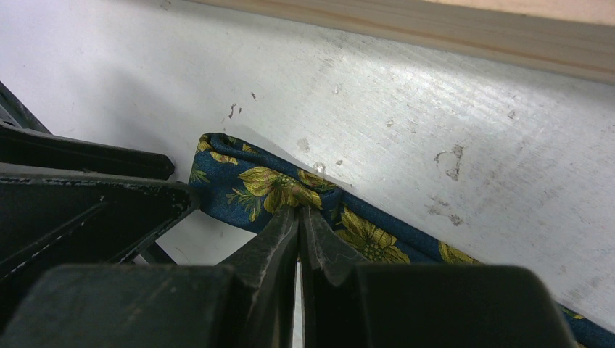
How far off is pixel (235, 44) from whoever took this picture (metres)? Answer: 0.172 metres
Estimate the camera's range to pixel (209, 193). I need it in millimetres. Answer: 157 millimetres
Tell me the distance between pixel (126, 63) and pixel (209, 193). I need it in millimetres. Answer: 125 millimetres
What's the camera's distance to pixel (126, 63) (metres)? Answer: 0.212 metres
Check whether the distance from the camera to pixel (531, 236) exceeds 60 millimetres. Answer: yes
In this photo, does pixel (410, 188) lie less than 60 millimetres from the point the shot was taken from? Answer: no
